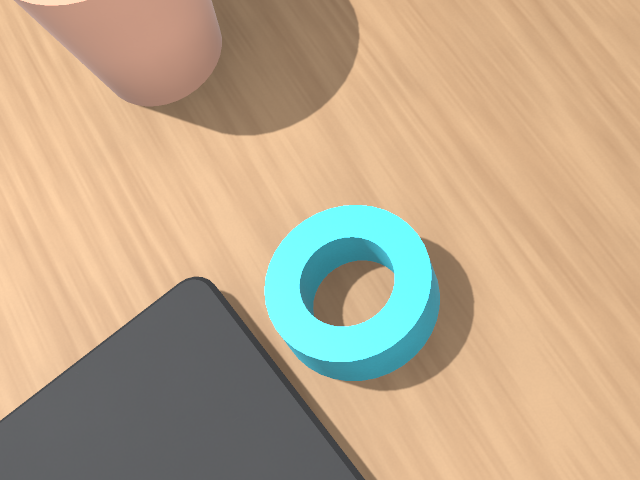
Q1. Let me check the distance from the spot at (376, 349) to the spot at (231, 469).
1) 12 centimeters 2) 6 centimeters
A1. 2

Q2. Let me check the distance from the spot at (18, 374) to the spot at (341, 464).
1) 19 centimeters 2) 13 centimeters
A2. 2

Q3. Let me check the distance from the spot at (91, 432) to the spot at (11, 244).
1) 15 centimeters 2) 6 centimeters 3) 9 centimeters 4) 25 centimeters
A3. 3

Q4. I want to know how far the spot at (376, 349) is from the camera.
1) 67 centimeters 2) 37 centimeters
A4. 2

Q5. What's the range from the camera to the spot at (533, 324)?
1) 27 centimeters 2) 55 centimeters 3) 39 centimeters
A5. 3

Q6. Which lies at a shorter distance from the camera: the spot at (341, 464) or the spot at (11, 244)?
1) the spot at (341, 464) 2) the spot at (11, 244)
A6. 1

